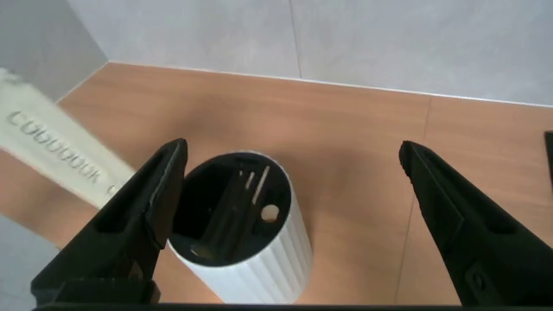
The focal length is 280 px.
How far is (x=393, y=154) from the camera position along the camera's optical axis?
56.7cm

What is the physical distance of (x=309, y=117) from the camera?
680 mm

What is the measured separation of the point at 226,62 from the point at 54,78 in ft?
1.927

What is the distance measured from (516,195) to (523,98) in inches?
8.03

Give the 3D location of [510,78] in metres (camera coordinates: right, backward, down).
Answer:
(0.442, -0.520, -0.147)

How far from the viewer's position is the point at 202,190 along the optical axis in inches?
13.45

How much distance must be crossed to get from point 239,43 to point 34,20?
64.3 cm

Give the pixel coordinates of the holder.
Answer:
[246,242]

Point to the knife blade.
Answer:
(52,142)

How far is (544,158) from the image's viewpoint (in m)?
0.507

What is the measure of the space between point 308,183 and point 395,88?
12.01 inches

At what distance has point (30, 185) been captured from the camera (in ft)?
2.417

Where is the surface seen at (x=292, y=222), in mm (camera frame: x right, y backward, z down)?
(19, -306, 72)

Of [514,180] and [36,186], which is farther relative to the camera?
[36,186]

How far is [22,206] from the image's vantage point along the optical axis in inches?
27.03

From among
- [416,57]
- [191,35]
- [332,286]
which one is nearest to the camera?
[332,286]

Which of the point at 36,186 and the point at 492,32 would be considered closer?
the point at 492,32

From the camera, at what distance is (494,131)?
1.798 feet

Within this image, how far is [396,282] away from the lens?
41.1cm
